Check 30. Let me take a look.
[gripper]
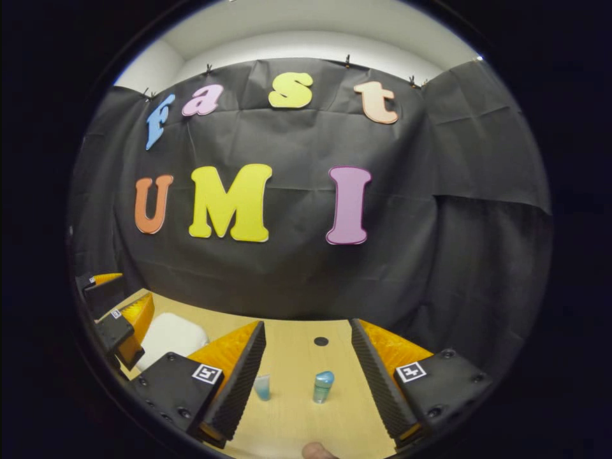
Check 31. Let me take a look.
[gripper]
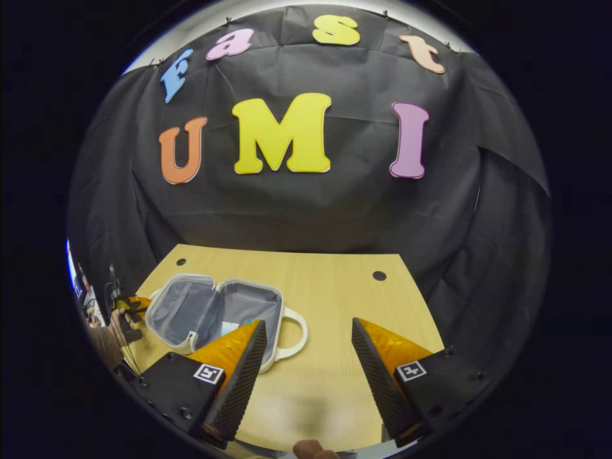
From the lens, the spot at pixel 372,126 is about 59 centimetres away.
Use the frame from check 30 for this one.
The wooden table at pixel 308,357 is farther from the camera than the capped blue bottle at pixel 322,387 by 25 centimetres.
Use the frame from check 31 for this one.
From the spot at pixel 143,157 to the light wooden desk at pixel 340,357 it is 116 centimetres.
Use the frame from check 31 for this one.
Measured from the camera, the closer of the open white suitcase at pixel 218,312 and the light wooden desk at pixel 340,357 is the light wooden desk.
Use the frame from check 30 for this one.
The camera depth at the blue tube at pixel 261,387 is 31 centimetres.
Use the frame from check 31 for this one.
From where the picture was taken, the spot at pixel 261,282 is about 69 centimetres away.
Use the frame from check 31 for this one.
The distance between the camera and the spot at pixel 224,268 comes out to 75 centimetres.
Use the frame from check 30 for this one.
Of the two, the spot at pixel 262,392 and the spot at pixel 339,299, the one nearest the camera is the spot at pixel 262,392.
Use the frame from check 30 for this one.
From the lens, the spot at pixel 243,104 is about 69 centimetres away.
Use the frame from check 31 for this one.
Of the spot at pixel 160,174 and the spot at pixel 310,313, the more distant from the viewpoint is the spot at pixel 160,174.
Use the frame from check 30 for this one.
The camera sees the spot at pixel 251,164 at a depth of 71 centimetres.
